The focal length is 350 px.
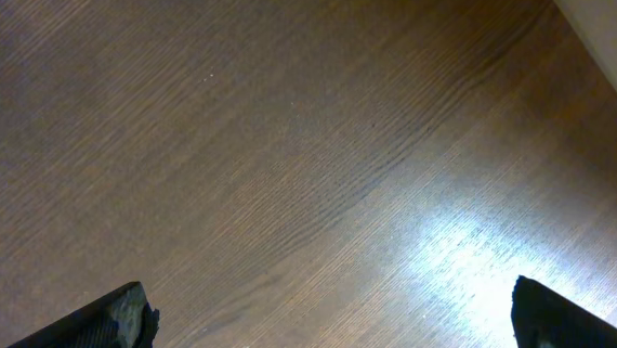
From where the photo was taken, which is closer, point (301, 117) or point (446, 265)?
point (301, 117)

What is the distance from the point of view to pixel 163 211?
307 millimetres

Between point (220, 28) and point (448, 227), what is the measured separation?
0.913ft

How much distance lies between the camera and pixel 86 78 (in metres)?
0.291

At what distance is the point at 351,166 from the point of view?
0.323 metres

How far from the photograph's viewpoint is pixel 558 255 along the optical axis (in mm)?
357

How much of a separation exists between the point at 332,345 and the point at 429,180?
0.600ft

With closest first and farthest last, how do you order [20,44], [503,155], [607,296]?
[20,44], [503,155], [607,296]

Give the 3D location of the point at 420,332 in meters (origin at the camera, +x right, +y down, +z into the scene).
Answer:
(0.112, 0.157, 0.346)

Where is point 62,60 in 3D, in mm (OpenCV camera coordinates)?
(-201, -93, 288)

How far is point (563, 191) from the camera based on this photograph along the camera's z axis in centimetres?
35.2

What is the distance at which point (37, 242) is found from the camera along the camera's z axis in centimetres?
29.6

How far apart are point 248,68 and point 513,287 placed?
33.9cm

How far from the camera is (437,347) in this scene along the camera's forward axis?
13.76 inches

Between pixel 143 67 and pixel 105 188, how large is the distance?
106 mm

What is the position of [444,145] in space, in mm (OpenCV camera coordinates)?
(130, -27, 333)

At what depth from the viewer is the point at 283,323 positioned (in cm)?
32.8

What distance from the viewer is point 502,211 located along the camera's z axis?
13.60 inches

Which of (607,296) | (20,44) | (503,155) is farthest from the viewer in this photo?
(607,296)

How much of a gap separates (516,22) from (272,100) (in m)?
0.248

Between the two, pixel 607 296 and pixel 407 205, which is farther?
pixel 607 296

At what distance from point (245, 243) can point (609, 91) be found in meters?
0.395

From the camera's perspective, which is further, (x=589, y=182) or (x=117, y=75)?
(x=589, y=182)
